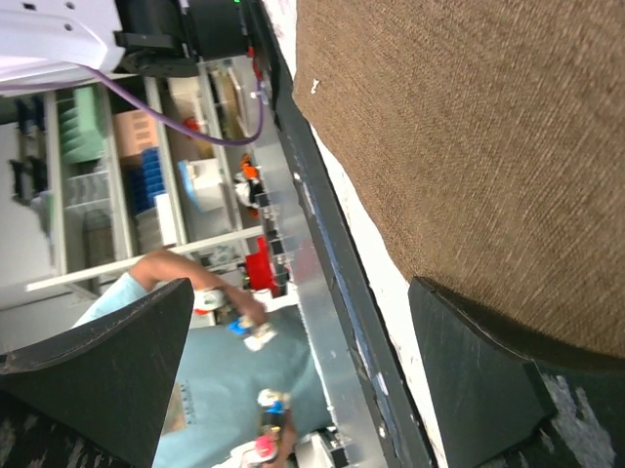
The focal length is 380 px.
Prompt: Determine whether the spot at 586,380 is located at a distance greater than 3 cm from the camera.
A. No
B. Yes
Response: B

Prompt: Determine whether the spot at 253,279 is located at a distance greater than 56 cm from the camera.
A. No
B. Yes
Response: B

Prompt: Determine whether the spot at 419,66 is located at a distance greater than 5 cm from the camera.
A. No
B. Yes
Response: B

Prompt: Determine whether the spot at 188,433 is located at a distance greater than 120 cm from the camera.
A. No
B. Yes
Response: A

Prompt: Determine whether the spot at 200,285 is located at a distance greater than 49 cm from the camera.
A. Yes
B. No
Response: A

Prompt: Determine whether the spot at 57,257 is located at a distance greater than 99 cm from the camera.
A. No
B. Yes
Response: B

